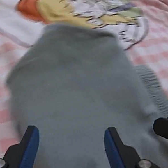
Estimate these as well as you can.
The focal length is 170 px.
Need depth of point x=33, y=35 from the camera. Answer in inches.
10.2
what's the real distance point x=58, y=156 to point x=33, y=35
Answer in inches.
7.6
Can you tell how far point x=122, y=68 is from the camera (inches)?
7.5
Of point x=58, y=156 and point x=43, y=45, which sits deeper in the scene?
point x=43, y=45
How far into the scene is point x=11, y=45, counting from the camera (inches)?
9.3
Give me the depth of point x=158, y=21. Answer in inches.
15.0
Estimate the distance that separates point x=43, y=45 and point x=11, y=45. Answer in inches.
3.8
what depth is point x=58, y=162 at
Answer in inches.
5.4
